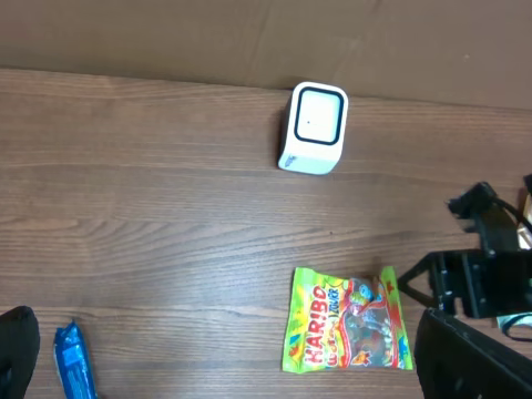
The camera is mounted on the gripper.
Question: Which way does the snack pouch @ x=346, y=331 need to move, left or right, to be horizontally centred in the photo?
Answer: left

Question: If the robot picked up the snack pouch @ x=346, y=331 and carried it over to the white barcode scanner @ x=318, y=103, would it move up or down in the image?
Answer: up

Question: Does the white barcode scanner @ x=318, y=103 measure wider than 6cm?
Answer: yes

